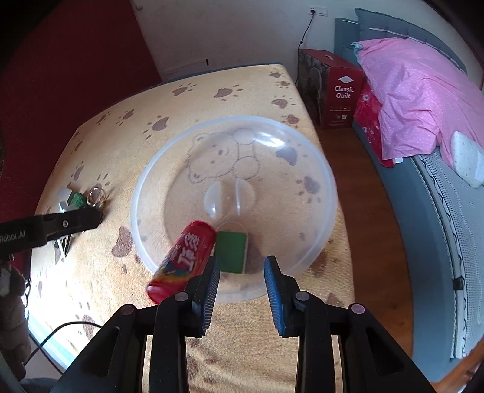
### As seen in the frame, should the red box near [333, 88] be carried up or down to reach the green block near [231, 252]?
Down.

### What should the robot do to move the red box near [333, 88] to where the red tube near [181, 260] is? Give the distances along the camera's left/right, up/down and forward/back. Round it.
Left by 63 cm, down by 84 cm, back by 77 cm.

### As the image shows it, is the red box near [333, 88] left or right of the green block near [231, 252]?
Right.

### does moving the green block near [231, 252] to the red box near [333, 88] mean bringing it closer to the camera or farther from the camera?
Farther.

### Is the 1 cm finger gap too small to fit the green block near [231, 252]?
Yes.

